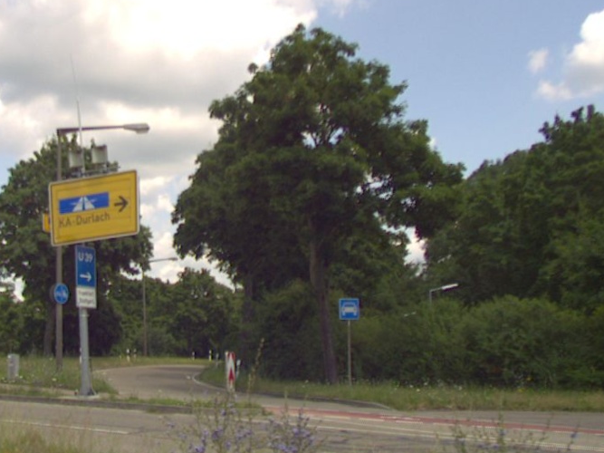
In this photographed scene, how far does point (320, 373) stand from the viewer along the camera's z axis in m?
33.3

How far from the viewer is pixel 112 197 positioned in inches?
766

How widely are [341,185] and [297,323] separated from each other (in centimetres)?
1132

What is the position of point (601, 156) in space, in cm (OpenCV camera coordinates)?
(1211, -270, 4126)

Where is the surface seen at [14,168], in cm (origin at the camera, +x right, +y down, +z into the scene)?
(-1855, -381, 5689)

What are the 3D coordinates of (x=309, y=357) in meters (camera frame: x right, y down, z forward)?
(0.21, 4.76, 34.30)

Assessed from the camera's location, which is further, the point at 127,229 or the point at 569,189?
the point at 569,189

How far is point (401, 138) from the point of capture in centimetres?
2860

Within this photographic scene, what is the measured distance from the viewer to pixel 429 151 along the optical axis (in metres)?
29.5

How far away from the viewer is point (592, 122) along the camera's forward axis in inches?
1792

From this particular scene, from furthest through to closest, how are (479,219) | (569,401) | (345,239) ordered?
(479,219) > (345,239) > (569,401)

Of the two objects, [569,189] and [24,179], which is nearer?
[569,189]

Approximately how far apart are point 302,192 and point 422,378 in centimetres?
788

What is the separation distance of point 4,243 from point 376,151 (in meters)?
31.9

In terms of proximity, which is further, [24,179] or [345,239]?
[24,179]

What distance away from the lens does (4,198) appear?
5424 cm

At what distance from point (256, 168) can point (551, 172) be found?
2223cm

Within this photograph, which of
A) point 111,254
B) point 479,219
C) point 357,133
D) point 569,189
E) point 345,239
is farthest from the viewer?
point 111,254

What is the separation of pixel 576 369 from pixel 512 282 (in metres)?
17.7

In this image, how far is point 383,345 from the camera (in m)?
33.1

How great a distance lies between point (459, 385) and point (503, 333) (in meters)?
3.39

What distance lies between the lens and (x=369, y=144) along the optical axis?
97.5ft

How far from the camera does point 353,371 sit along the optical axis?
32.8 metres
